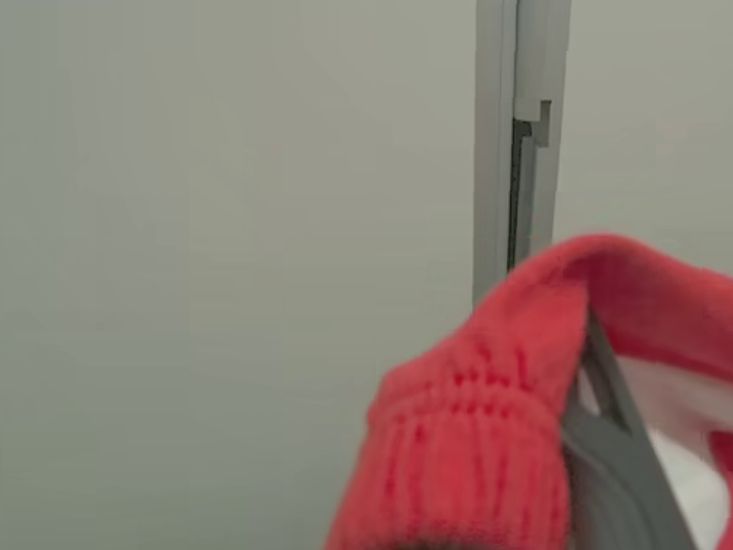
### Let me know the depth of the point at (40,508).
17.3 inches.

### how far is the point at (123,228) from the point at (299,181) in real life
3.4 inches.

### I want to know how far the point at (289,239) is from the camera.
16.5 inches.

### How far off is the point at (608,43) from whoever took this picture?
17.0 inches.

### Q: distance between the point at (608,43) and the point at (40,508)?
16.6 inches.

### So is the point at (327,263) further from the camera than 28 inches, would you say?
No.

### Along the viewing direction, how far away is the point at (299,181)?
16.1 inches.

